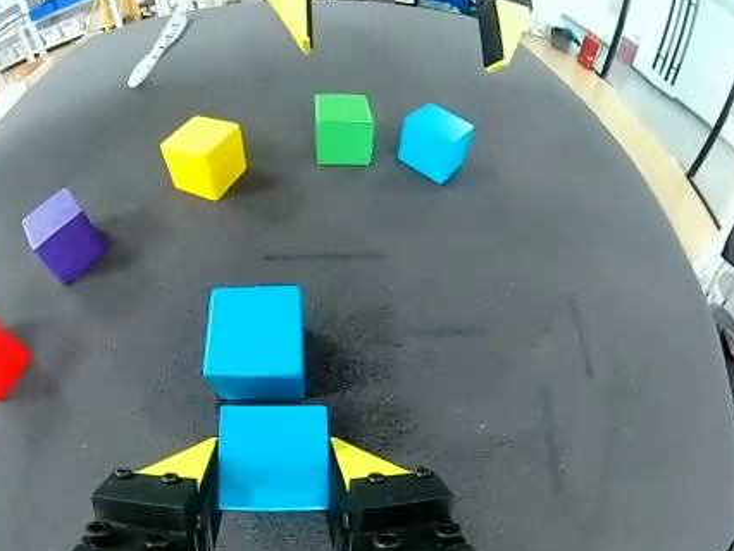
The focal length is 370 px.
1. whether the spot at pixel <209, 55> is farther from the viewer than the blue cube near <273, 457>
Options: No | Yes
Yes
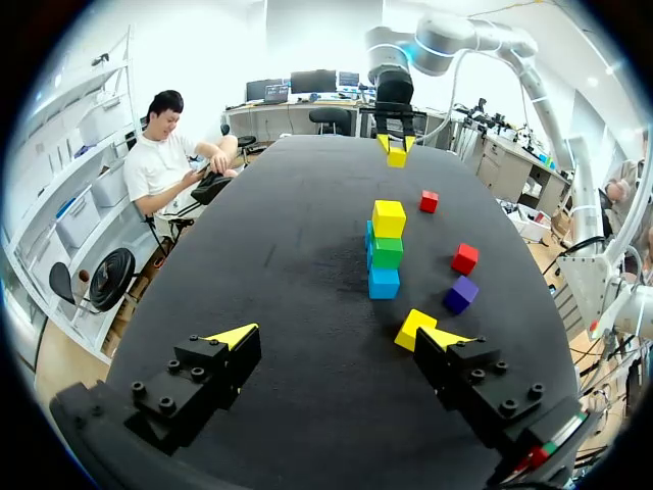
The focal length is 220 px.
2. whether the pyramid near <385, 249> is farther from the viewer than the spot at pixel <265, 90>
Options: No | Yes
No
